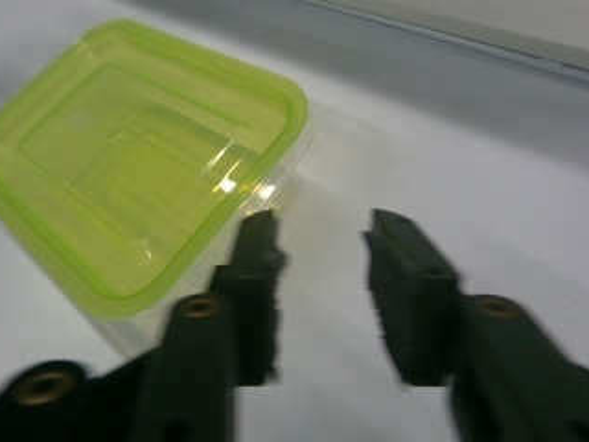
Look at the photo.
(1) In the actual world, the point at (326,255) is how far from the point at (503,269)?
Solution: 6.9 centimeters
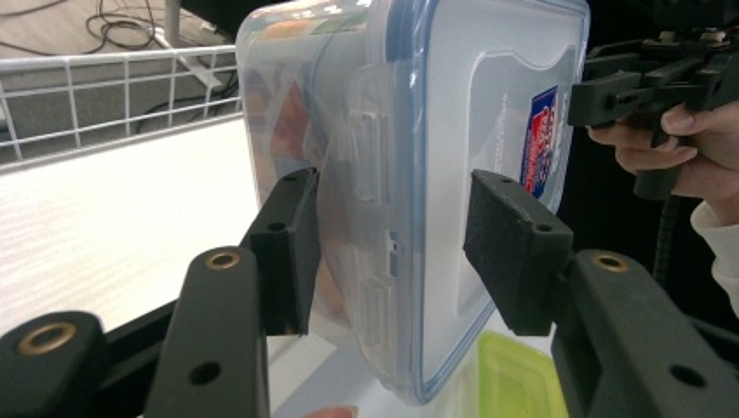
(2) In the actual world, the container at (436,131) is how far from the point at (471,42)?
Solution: 3.3 centimeters
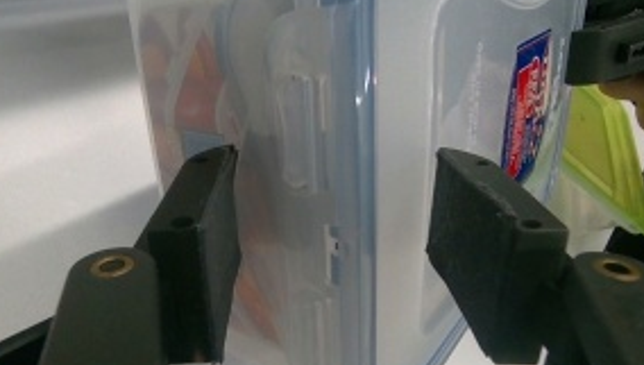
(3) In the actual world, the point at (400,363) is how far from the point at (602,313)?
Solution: 9.3 centimeters
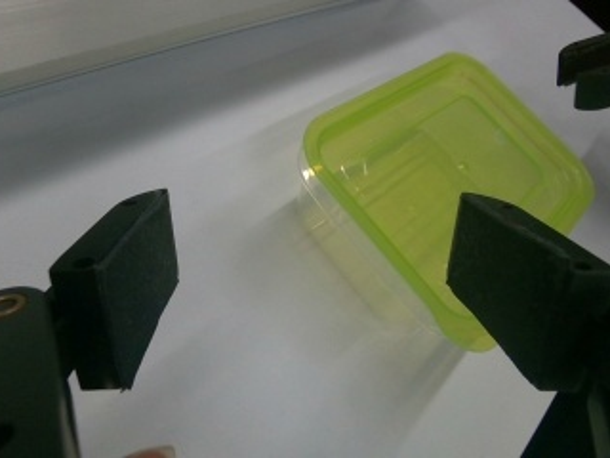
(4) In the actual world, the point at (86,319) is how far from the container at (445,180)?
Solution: 23.0 centimeters
